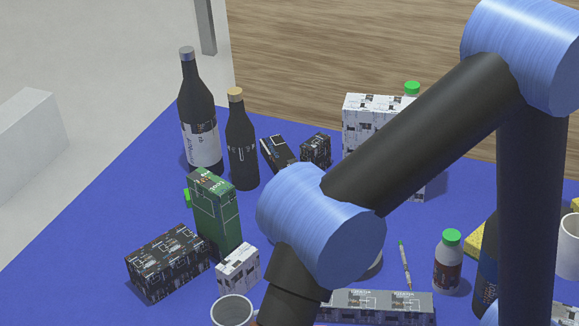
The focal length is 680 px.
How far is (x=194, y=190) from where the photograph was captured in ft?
3.941

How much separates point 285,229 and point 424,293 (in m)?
0.562

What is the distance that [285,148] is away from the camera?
1483 mm

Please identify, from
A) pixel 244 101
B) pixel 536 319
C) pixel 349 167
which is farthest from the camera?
pixel 244 101

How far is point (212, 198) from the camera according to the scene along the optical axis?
1170 millimetres

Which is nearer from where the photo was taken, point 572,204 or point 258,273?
point 258,273

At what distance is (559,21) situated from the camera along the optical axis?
57.2 centimetres

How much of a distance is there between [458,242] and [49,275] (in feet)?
2.465

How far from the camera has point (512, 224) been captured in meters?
0.761

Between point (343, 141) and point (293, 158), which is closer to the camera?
point (343, 141)

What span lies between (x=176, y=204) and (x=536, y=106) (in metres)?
0.937

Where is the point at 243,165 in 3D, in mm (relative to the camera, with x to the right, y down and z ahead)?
(-95, 5, 1392)

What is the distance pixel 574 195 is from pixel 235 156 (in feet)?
2.252

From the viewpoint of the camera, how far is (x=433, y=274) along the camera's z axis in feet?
3.872

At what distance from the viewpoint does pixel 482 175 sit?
1430mm

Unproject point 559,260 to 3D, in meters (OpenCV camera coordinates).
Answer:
(0.472, 0.170, 1.185)

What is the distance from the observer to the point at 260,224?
0.692 metres
